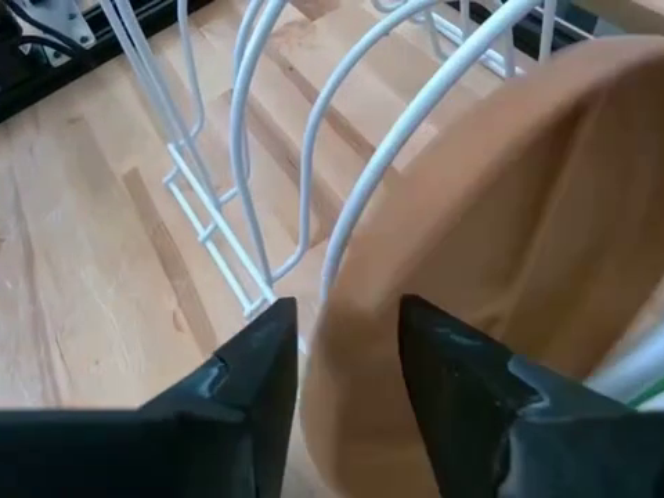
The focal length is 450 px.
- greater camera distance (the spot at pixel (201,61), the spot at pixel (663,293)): the spot at pixel (201,61)
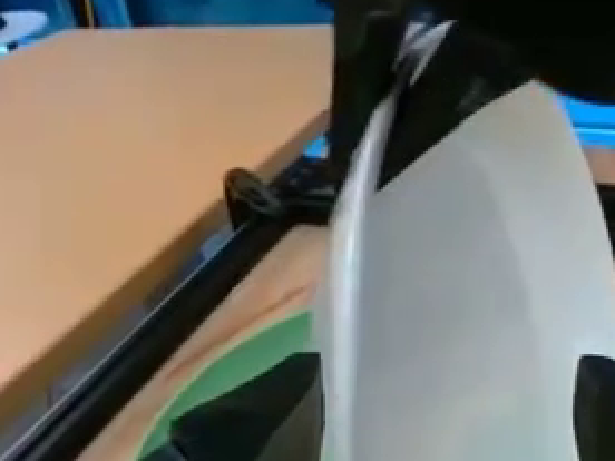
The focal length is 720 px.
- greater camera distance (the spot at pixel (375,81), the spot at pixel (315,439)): the spot at pixel (375,81)
